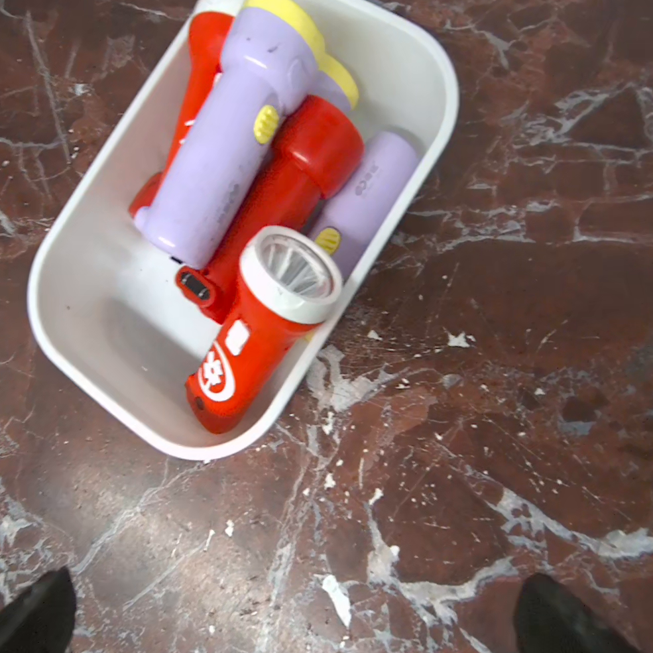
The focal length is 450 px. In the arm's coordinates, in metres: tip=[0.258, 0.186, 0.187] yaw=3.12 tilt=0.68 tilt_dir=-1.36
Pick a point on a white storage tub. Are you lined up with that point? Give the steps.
White storage tub: pixel (118, 329)
Spot straight below the gripper: (347, 490)
Error right in the picture ≈ -0.154 m
Error up in the picture ≈ 0.094 m
Picture right, in the arm's axes = (cos(yaw), sin(yaw)) = (cos(3.12), sin(3.12)) = (-1.000, 0.022)
Picture up, in the arm's axes = (-sin(yaw), cos(yaw)) = (-0.022, -1.000)
Move = error right · picture right + error up · picture up = -0.154 · (-1.000, 0.022) + 0.094 · (-0.022, -1.000) = (0.152, -0.097) m
Target = tip + move = (0.258, 0.186) + (0.152, -0.097) = (0.410, 0.089) m
Distance to move = √(0.152² + (-0.097)²) = 0.180 m
Lined up (within 0.02 m)? 0.180 ≥ 0.02, so no
